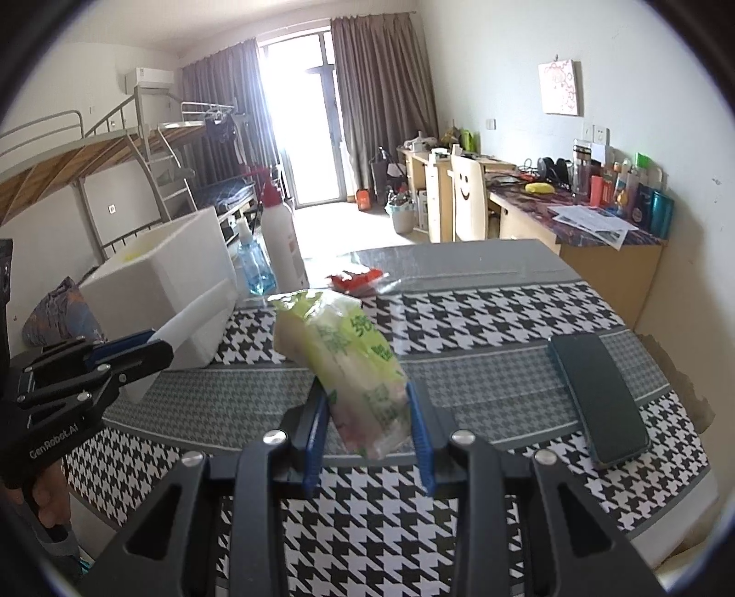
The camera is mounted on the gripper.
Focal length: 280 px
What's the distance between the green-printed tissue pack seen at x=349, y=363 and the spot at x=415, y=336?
The distance is about 0.220 m.
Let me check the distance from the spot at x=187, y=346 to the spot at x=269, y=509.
They're about 0.305 m apart.
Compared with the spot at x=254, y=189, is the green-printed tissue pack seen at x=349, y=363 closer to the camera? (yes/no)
yes
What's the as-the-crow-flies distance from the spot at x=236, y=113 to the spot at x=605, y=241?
They're about 3.842 m apart.
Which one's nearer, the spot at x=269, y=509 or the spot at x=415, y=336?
the spot at x=269, y=509
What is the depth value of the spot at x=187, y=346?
I'd estimate 0.286 m.
